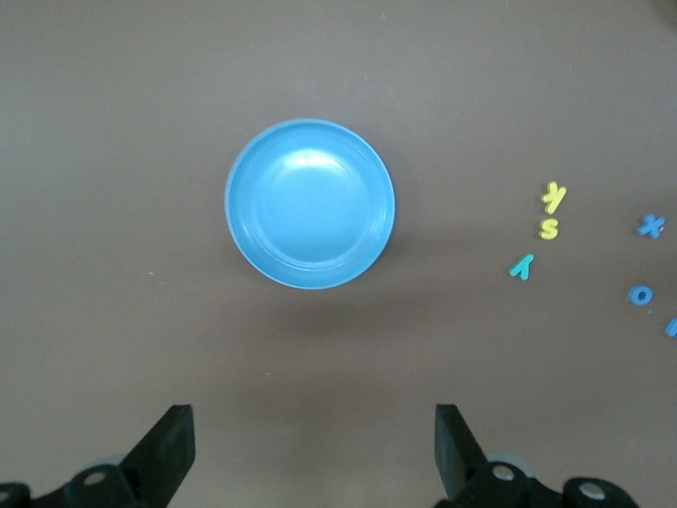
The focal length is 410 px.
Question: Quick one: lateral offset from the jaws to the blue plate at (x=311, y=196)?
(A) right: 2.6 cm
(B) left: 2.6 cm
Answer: B

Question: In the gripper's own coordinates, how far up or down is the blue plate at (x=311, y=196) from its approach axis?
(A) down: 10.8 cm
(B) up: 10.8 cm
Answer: B

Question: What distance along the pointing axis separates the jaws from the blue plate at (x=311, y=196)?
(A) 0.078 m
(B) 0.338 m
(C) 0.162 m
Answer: B

